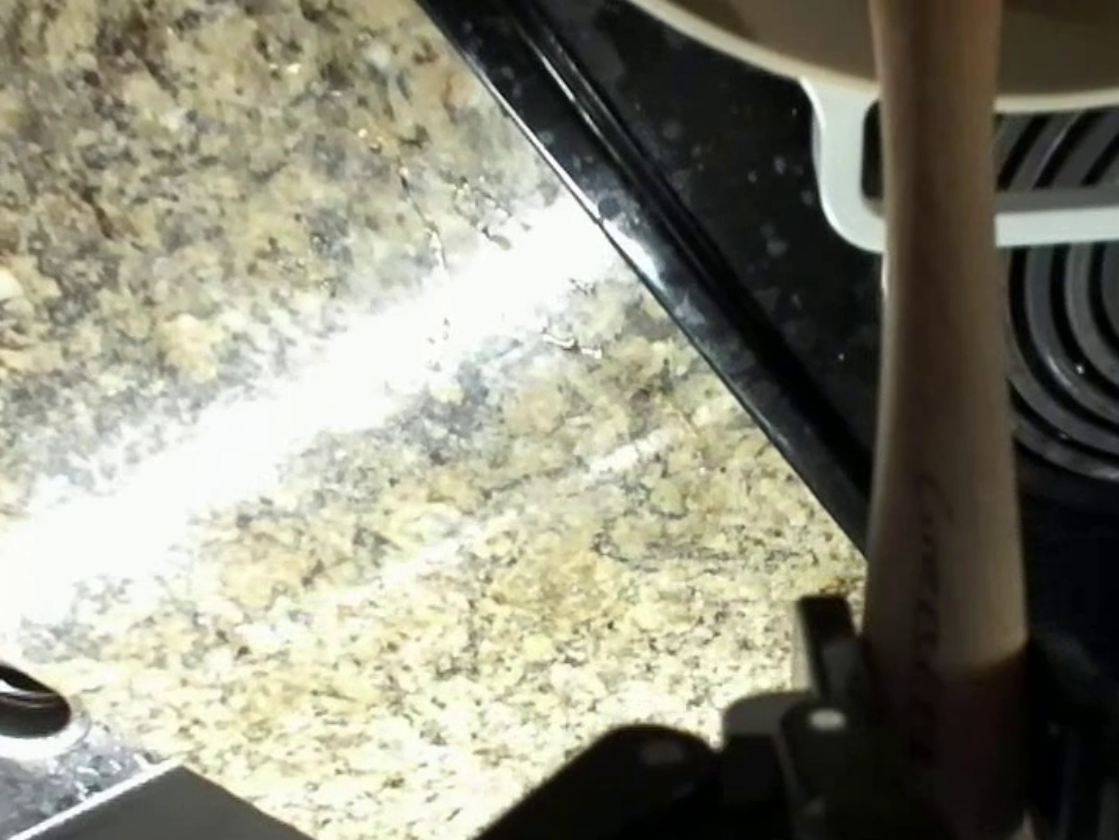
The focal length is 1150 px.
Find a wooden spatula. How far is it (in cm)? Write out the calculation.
Position in the image: (941, 604)
Opposite edges: (877, 437), (1010, 437)
Size in pixels = 1010 − 877 = 133 px
True size ≈ 1.8 cm
Distance = focal length × true size / size in pixels = 1150 × 1.8 / 133 = 15.6 cm
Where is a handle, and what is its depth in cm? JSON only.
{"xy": [1107, 213], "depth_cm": 22.1}
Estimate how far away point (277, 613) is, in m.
0.534
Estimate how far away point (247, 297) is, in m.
0.415
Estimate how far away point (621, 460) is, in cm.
47.7
